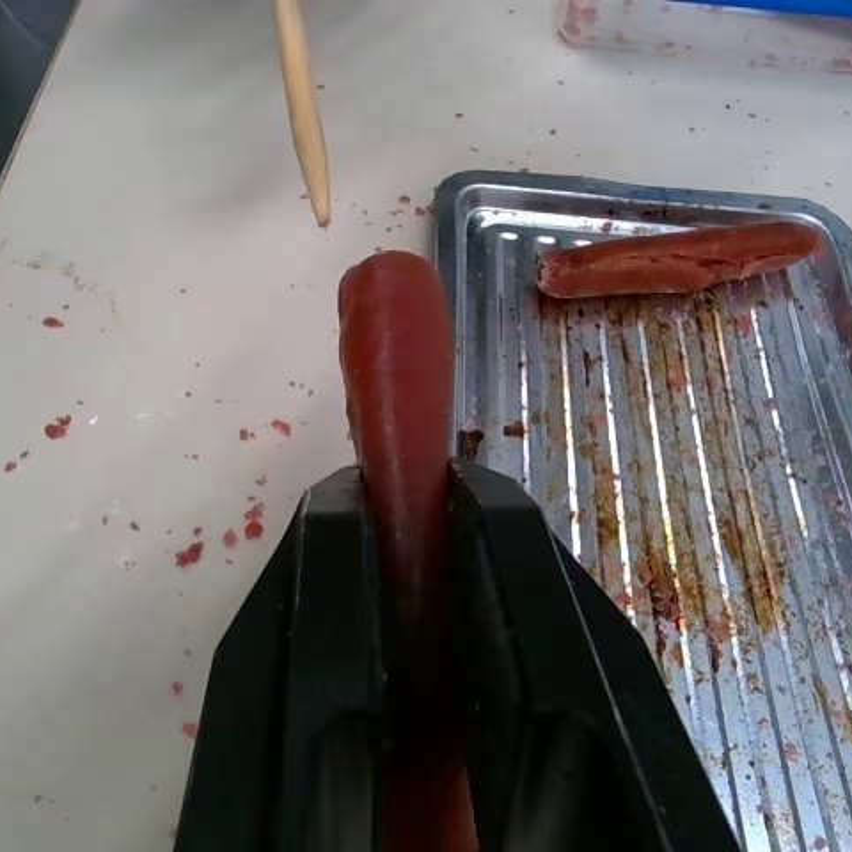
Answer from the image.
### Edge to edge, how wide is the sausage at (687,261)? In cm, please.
1.8 centimeters

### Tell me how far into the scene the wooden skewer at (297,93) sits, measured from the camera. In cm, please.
13.0 centimeters

